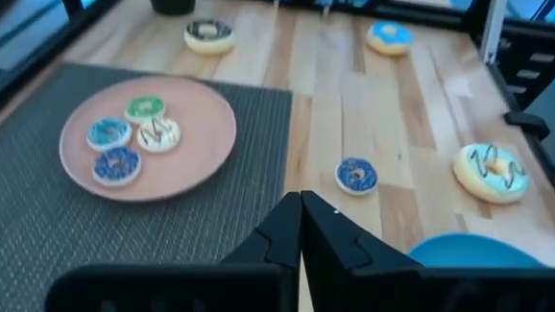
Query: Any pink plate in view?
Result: Yep.
